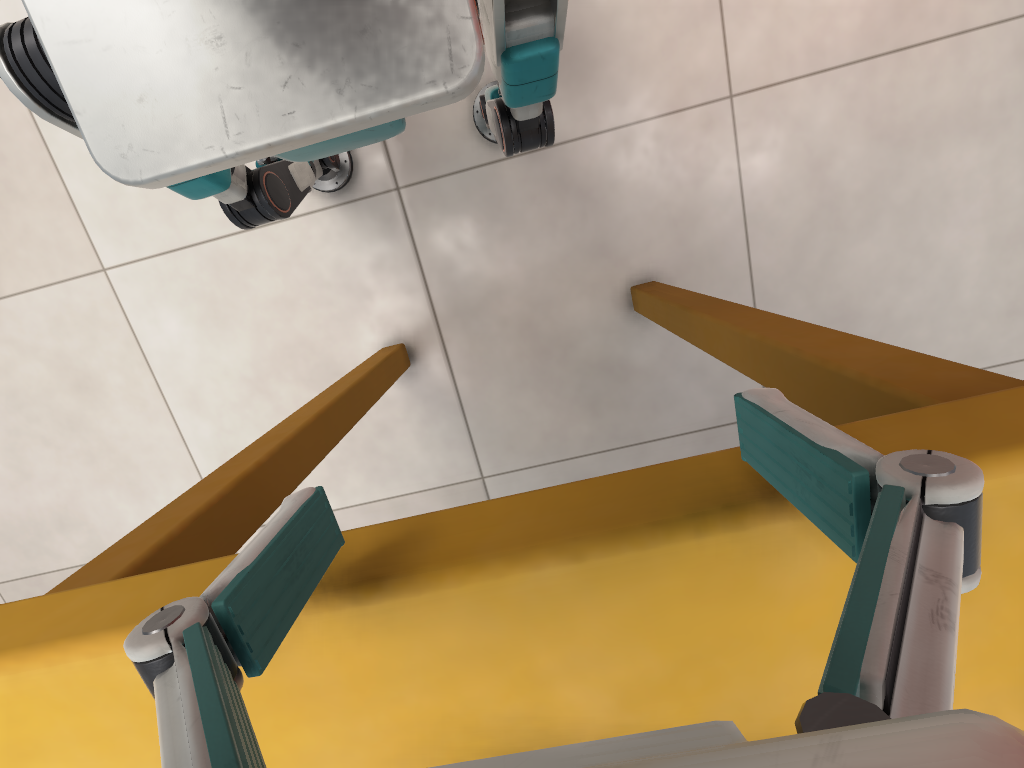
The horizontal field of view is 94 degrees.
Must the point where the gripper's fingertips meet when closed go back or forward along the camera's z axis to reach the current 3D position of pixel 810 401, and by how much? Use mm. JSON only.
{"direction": "forward", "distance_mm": 184}

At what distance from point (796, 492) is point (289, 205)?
0.697 m

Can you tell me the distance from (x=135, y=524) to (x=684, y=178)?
136.5 cm

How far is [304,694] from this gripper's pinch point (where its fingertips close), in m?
0.119

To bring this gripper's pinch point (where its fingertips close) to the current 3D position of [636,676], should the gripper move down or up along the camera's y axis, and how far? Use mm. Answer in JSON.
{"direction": "down", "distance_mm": 75}

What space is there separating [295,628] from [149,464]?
1.129 m

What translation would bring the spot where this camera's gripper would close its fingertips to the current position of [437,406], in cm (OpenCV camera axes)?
(-15.9, 1.6, 82.4)

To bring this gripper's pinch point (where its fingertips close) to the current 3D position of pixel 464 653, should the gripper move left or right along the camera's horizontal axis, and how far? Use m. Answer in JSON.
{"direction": "left", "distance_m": 0.023}

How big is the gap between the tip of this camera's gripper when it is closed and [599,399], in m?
0.830

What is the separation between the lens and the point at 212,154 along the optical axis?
35.4cm

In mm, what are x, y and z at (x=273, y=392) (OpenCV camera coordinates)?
(-491, 18, 992)

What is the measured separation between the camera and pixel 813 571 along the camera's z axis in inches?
6.28

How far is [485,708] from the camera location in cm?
17.9

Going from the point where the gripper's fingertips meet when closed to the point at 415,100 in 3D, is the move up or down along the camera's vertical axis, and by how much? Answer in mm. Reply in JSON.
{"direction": "up", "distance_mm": 232}

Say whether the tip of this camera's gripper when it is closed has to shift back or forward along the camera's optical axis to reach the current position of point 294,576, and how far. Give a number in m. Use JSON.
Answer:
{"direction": "back", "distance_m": 0.025}

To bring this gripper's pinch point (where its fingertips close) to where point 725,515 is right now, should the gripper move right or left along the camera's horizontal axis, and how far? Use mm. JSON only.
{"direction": "right", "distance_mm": 64}

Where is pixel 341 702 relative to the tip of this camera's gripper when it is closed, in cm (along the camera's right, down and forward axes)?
(-6.9, 8.8, 1.0)

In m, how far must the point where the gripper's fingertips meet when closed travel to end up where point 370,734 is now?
0.120

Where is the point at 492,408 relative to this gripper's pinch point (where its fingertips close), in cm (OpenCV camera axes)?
(-4.6, 2.0, 82.2)

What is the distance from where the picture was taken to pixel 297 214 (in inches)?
35.23
